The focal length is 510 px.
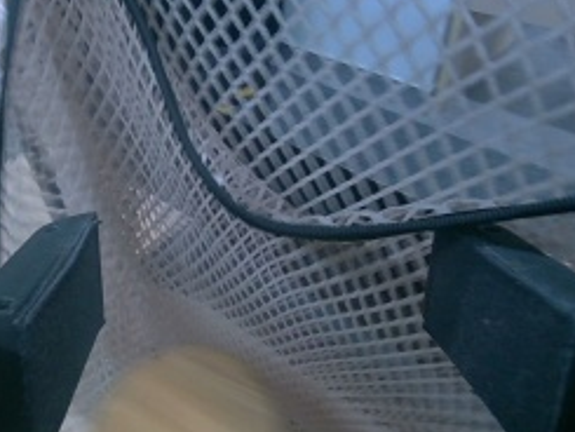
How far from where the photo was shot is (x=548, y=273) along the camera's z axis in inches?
3.23

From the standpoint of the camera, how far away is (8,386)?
0.203 ft

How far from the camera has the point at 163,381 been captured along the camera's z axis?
1.110 ft

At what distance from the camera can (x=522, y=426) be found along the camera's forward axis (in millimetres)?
79

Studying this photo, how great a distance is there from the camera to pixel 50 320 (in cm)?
6.9

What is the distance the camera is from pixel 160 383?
33.7 cm

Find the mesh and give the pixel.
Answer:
(332,142)
